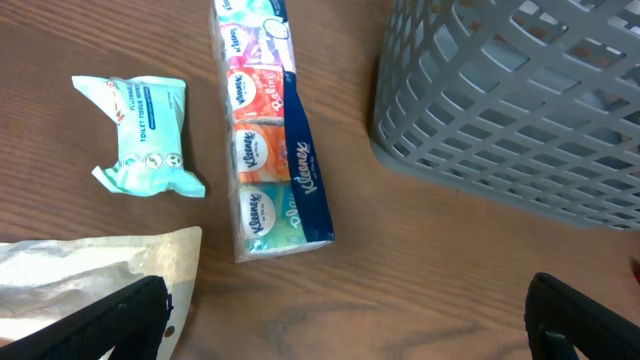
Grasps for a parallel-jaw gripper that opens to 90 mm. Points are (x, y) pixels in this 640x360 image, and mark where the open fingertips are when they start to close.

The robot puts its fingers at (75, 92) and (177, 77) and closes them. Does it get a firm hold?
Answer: No

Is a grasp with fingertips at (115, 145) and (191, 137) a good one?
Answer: Yes

